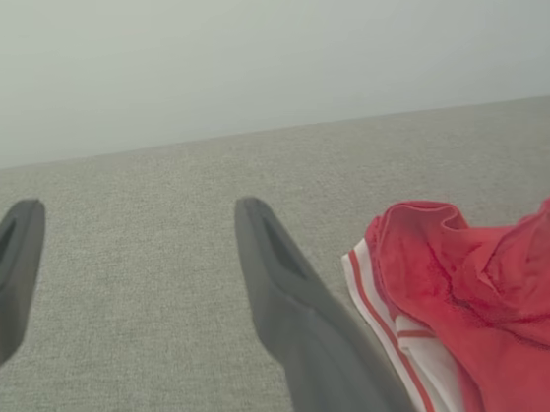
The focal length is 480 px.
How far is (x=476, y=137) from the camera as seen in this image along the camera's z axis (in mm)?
455

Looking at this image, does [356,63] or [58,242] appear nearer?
[58,242]

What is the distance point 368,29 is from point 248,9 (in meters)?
0.16

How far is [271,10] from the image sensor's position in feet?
2.06

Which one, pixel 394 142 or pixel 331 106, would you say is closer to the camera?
pixel 394 142

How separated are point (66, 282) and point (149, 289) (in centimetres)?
5.9

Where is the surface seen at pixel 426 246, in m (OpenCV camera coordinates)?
(0.071, 0.019, 0.256)

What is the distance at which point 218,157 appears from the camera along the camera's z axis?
0.45 metres

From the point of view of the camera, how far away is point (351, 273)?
0.29 meters

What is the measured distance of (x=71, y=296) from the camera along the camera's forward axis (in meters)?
0.29

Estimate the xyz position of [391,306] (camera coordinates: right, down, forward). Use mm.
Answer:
(55, 49, 256)

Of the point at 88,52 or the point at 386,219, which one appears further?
the point at 88,52

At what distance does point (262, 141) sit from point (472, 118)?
195 millimetres

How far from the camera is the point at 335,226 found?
1.128 feet

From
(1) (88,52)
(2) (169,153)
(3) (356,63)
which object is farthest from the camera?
(3) (356,63)

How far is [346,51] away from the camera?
68.0cm

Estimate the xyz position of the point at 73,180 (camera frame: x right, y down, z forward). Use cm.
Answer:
(-19.2, -2.4, 43.7)

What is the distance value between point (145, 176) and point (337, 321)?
1.239ft

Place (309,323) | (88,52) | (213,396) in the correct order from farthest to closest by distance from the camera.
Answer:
(88,52) → (213,396) → (309,323)

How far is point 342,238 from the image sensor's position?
332 millimetres

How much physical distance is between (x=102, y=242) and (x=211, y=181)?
0.368 feet

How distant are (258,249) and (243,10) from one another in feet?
1.94

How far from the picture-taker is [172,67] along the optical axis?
0.64m
